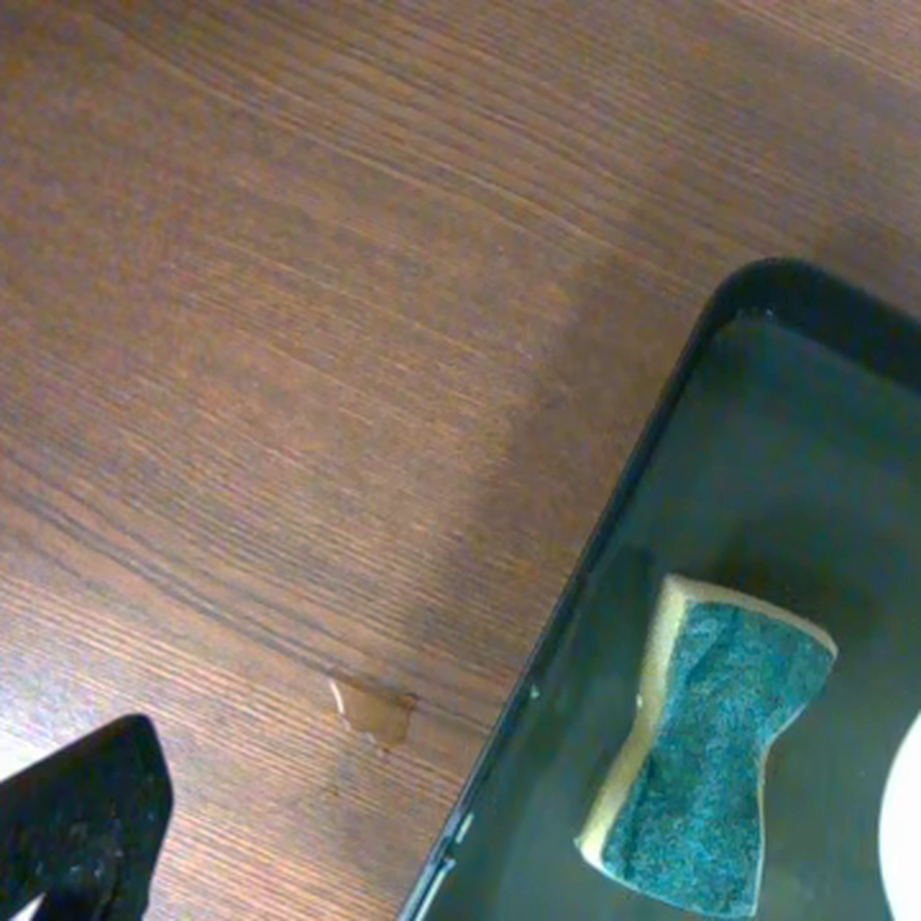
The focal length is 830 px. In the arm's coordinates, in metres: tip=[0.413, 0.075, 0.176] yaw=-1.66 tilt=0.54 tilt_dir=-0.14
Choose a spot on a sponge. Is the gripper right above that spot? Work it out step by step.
Sponge: pixel (738, 661)
Going straight down, the gripper lands at: (561, 610)
Offset right in the picture: about 0.053 m
Offset up in the picture: about -0.013 m
Picture right, in the arm's axes = (cos(yaw), sin(yaw)) = (cos(-1.66), sin(-1.66)) = (-0.089, -0.996)
Picture up, in the arm's axes = (-sin(yaw), cos(yaw)) = (0.996, -0.089)
Move = offset right * picture right + offset up * picture up = 0.053 * (-0.089, -0.996) + (-0.013) * (0.996, -0.089) = (-0.018, -0.052) m
New position = tip + move = (0.413, 0.075) + (-0.018, -0.052) = (0.395, 0.023) m
Length of the move = sqrt((-0.018)^2 + (-0.052)^2) = 0.055 m
Lined up (within 0.02 m)? 0.055 >= 0.02, so no
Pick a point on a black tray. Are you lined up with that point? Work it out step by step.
Black tray: pixel (868, 482)
Going straight down, the gripper lands at: (561, 610)
Offset right in the picture: about 0.105 m
Offset up in the picture: about 0.042 m
Picture right, in the arm's axes = (cos(yaw), sin(yaw)) = (cos(-1.66), sin(-1.66)) = (-0.089, -0.996)
Picture up, in the arm's axes = (-sin(yaw), cos(yaw)) = (0.996, -0.089)
Move = offset right * picture right + offset up * picture up = 0.105 * (-0.089, -0.996) + 0.042 * (0.996, -0.089) = (0.032, -0.108) m
New position = tip + move = (0.413, 0.075) + (0.032, -0.108) = (0.445, -0.033) m
Length of the move = sqrt(0.032^2 + (-0.108)^2) = 0.113 m
Lined up (within 0.02 m)? 0.113 >= 0.02, so no
